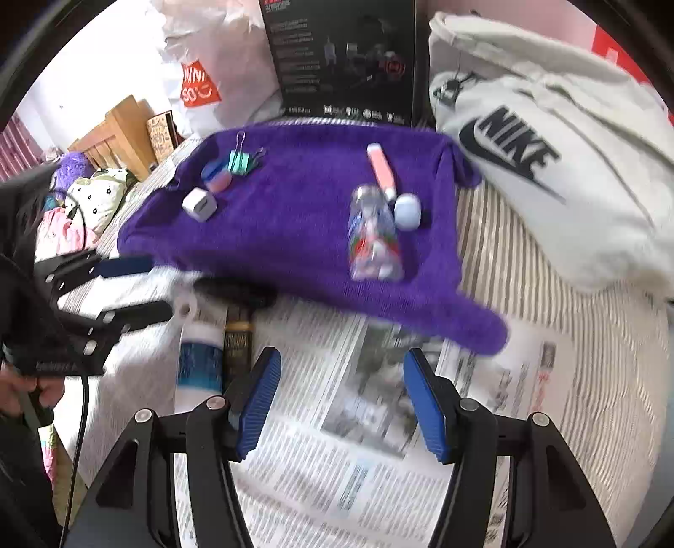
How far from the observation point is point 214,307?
21.0 cm

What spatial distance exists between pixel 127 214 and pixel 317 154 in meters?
0.34

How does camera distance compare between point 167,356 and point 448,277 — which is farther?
point 167,356

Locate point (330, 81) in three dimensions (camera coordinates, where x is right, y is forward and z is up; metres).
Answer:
(-0.017, 0.282, 0.291)

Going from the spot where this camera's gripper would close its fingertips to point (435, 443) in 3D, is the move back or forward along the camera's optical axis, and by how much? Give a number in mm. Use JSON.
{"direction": "back", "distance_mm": 62}

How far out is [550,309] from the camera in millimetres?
176

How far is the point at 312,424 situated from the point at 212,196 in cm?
27.5

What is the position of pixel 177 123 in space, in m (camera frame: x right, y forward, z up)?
(-0.330, 0.361, 0.326)

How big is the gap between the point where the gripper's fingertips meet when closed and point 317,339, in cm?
6.2

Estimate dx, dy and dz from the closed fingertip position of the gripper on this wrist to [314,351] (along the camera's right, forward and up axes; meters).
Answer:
(-0.022, 0.055, -0.011)

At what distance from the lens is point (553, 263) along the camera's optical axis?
0.623 feet

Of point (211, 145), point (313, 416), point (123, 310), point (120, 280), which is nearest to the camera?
point (123, 310)

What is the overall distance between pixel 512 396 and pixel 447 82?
33.2 centimetres

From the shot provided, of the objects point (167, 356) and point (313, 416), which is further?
point (167, 356)

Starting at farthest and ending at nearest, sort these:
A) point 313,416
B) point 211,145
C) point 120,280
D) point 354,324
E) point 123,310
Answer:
point 211,145, point 120,280, point 354,324, point 313,416, point 123,310

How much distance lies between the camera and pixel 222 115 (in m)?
0.32

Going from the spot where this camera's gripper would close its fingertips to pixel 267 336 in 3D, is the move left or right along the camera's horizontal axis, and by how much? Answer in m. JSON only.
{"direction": "left", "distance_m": 0.060}

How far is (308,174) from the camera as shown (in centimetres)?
27.2

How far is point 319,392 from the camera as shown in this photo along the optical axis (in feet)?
0.56

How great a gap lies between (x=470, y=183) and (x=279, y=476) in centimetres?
32.5

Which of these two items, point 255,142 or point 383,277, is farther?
point 255,142

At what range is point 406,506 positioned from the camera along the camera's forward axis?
122 mm

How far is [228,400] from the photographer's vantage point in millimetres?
74

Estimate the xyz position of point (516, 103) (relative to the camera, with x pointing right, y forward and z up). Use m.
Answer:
(0.165, 0.157, 0.174)

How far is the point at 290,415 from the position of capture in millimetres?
163

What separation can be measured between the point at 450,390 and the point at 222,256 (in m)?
0.18

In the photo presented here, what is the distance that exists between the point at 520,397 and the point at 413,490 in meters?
0.10
